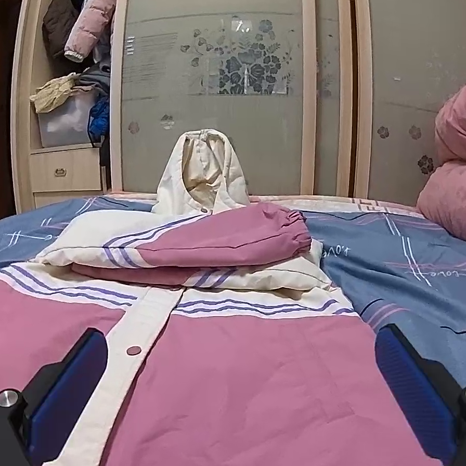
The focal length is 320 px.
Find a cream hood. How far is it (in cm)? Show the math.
Pixel: (205, 175)
Edge pixels: (161, 178), (241, 166)
Apparent span = √((241 - 161)² + (178 - 166)²) = 81 px
True span ≈ 18.8 cm
Distance = focal length · true span / apparent span = 320 · 18.8 / 81 = 74.3 cm
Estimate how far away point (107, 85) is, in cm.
119.8
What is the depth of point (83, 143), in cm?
129.7
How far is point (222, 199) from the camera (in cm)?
66.6
